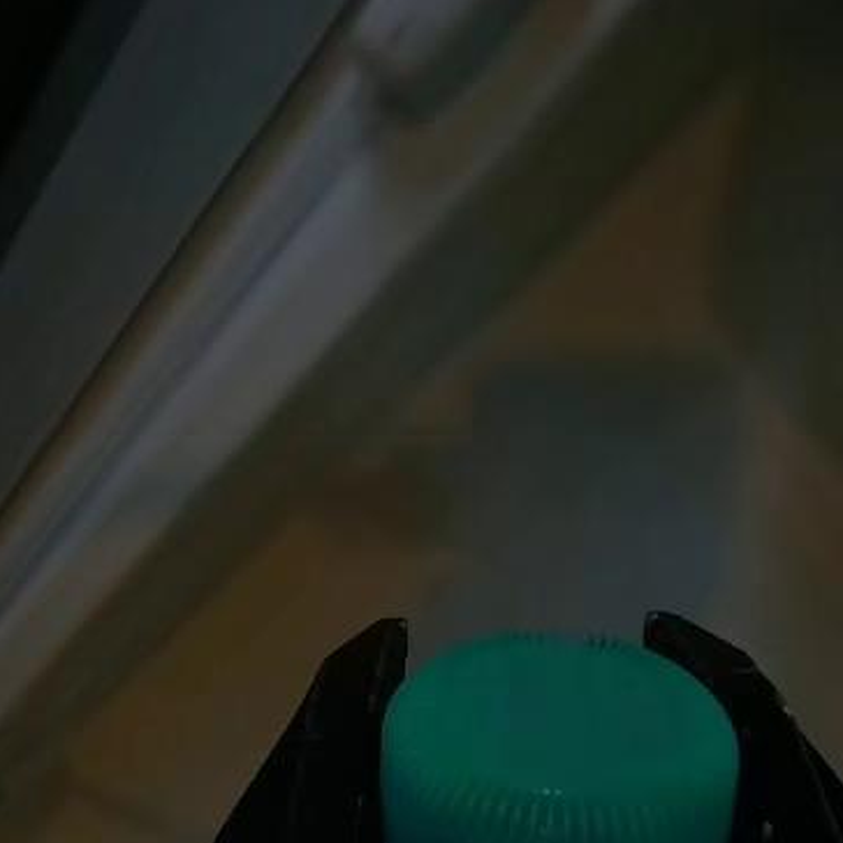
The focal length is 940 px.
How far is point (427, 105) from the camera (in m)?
0.10
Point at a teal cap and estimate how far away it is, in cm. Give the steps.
Location: (556, 772)
Opposite edges: (383, 797), (729, 824)
Size in the image = √((729 - 383)² + (824 - 797)²) = 347 px
Physical size ≈ 2.5 cm
Depth = focal length × physical size / size in the image = 940 × 2.5 / 347 = 6.8 cm
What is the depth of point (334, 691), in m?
0.09
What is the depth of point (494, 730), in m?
0.07
